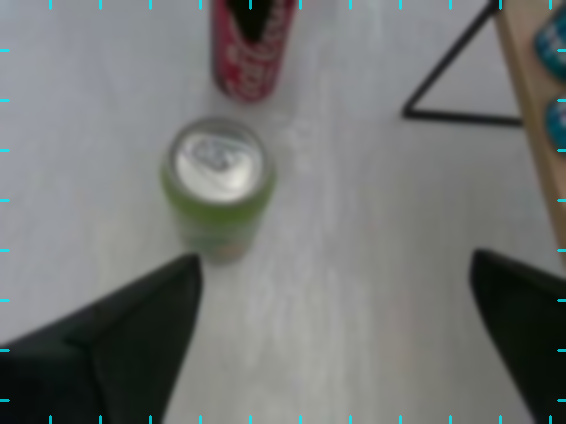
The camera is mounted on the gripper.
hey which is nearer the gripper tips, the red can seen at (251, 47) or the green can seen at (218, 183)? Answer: The green can.
